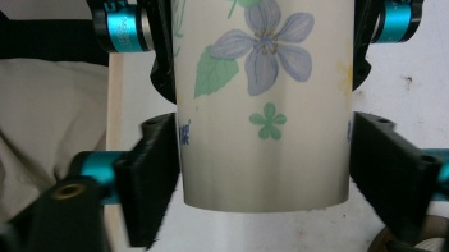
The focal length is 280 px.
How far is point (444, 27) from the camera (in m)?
0.267
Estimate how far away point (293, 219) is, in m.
0.225
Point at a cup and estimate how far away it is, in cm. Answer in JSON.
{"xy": [262, 45], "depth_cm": 6.6}
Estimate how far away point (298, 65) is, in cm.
6.7
